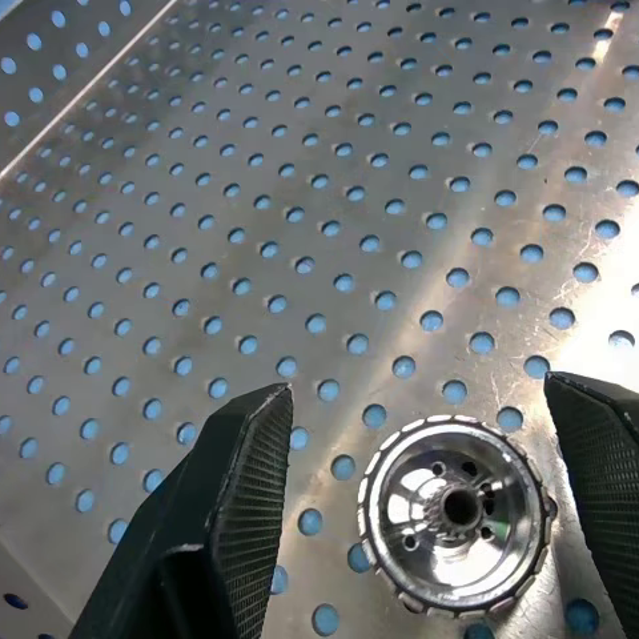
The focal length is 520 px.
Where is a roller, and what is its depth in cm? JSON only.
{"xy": [455, 513], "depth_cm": 11.0}
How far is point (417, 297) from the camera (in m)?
0.15
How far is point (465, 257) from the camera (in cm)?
15.1
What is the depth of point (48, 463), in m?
0.15
